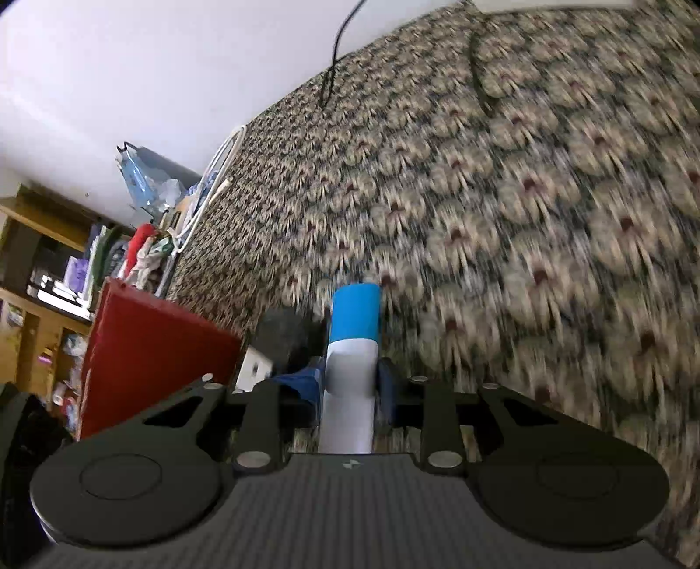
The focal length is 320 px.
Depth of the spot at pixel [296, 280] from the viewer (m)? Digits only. 0.257
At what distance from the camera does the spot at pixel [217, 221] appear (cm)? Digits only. 47.5
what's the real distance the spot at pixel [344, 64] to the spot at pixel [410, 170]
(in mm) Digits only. 290
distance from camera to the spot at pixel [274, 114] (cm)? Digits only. 49.6
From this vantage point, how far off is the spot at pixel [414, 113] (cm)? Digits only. 23.2
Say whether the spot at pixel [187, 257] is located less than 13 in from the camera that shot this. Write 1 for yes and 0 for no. 0
